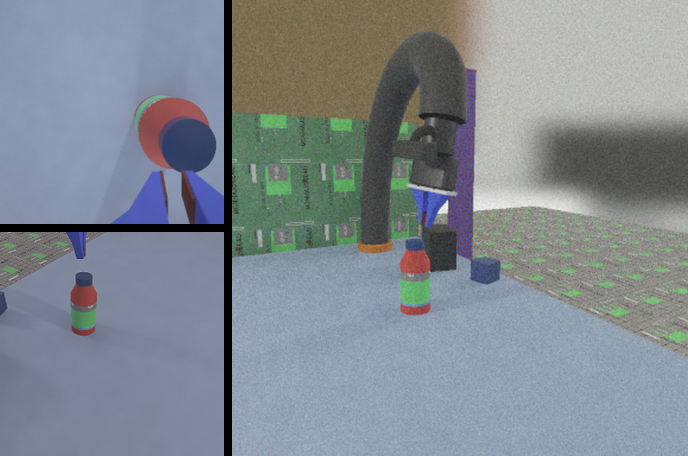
Prompt: How far back from the lens is the bottle at (x=176, y=135)? Use millimetres.
Response: 128 mm

Prompt: Can you tell how far point (x=48, y=10) is from the camera? Use millimetres.
Response: 240 mm

Prompt: How far away from the viewer does point (x=189, y=102) sit? Use millimetres.
Response: 159 mm

Prompt: the camera and point (x=199, y=16) less than 600 mm apart?
Response: yes

Prompt: Can you estimate how far point (x=59, y=165) is from the bottle at (x=176, y=135)? Use millimetres.
Response: 158 mm

Prompt: What distance separates point (x=199, y=16) from point (x=48, y=10)? Use millimetres.
Response: 150 mm

